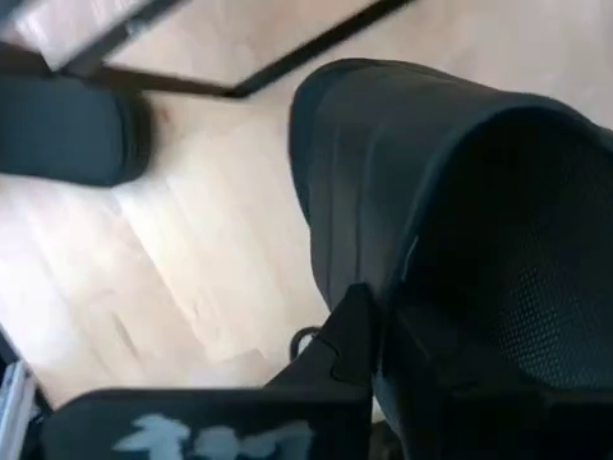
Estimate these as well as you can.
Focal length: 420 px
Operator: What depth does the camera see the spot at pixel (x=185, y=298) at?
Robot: about 34.2 centimetres
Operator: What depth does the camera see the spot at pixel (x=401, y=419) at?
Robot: about 8.1 centimetres
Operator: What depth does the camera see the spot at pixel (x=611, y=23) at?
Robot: about 21.9 centimetres
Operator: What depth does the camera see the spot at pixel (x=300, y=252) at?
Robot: about 30.4 centimetres
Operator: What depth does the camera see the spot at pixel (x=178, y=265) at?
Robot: about 33.6 centimetres
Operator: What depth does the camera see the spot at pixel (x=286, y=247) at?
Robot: about 30.7 centimetres
